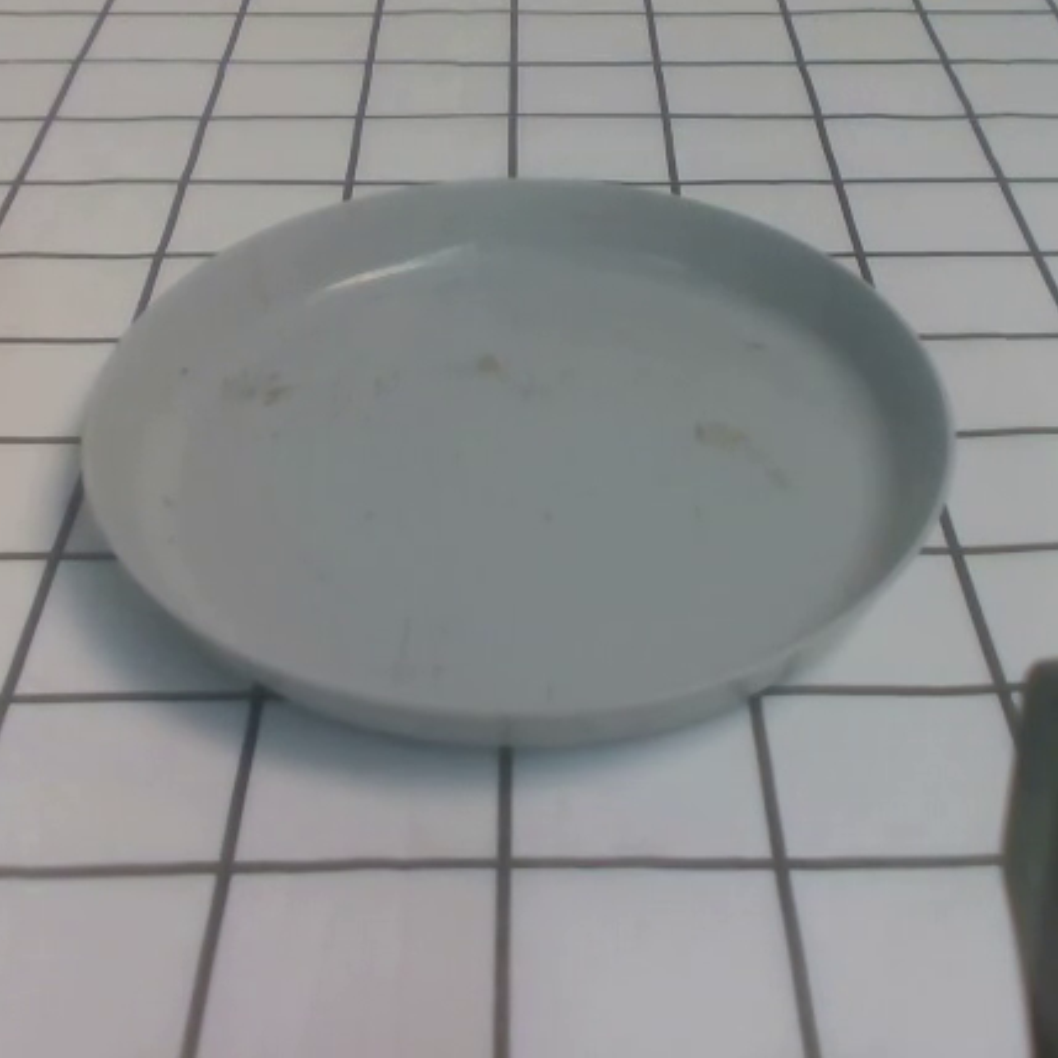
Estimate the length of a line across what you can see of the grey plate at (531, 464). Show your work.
Physical size: about 18.9 cm
Edges: (85, 463), (948, 463)
Size in pixels = 948 - 85 = 863 px
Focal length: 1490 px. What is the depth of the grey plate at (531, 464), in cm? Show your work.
Distance = focal length * physical size / size in pixels = 1490 * 18.9 / 863 = 32.6 cm
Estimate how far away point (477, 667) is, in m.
0.30
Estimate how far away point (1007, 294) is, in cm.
41.4
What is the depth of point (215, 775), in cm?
28.6
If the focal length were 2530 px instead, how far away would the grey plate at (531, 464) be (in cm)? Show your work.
Distance = focal length * physical size / size in pixels = 2530 * 18.9 / 863 = 55.4 cm
